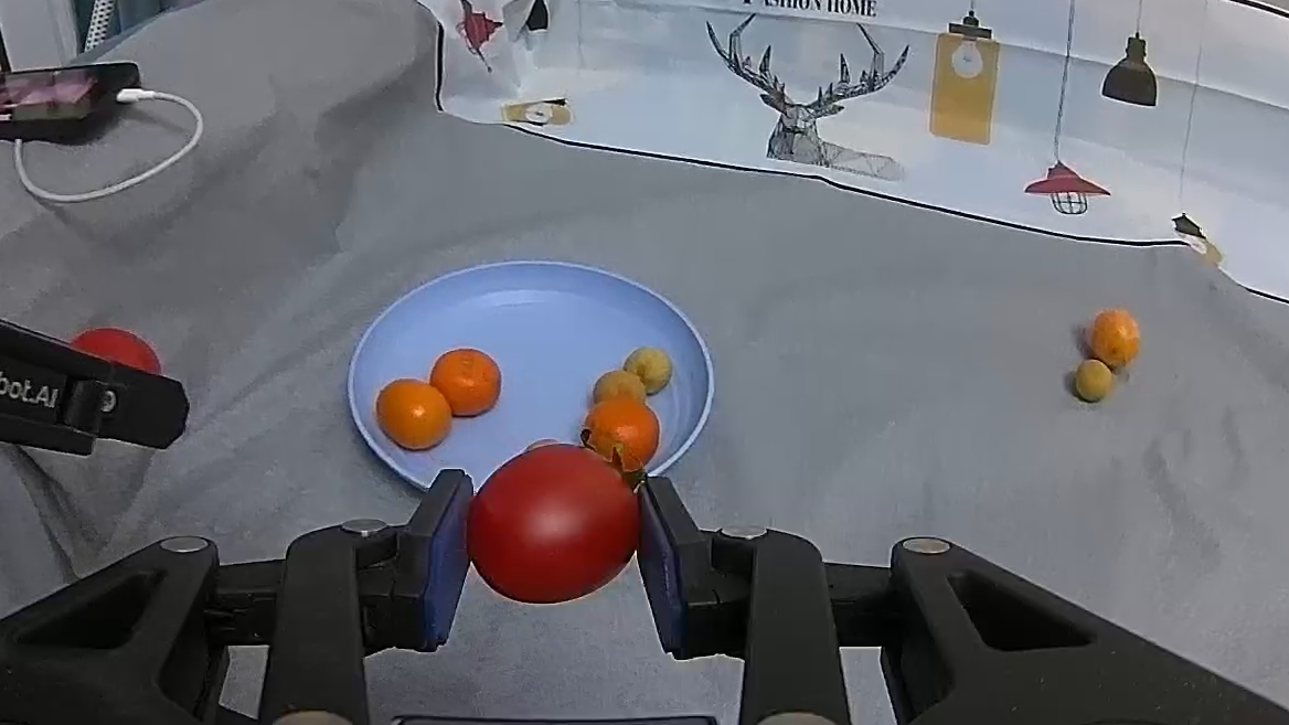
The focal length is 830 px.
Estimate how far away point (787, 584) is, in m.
0.083
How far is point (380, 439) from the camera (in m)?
0.420
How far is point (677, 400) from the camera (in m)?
0.441
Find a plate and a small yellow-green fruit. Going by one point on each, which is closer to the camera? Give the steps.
Plate: pixel (554, 323), depth ≈ 50.0 cm
Small yellow-green fruit: pixel (616, 384), depth ≈ 43.5 cm
Compare the depths: 43.5 < 50.0
Closer to the camera: small yellow-green fruit
